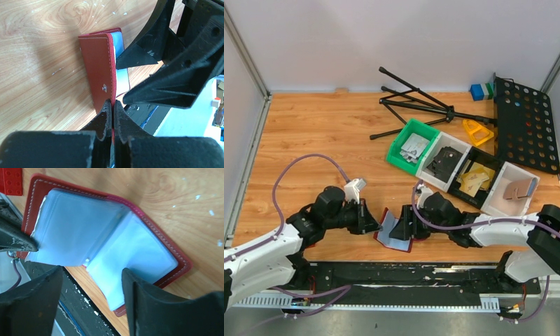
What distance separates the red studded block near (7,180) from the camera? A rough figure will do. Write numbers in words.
twenty-eight centimetres
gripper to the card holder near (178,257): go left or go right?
right
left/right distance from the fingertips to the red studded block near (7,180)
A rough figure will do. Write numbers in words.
left by seventeen centimetres
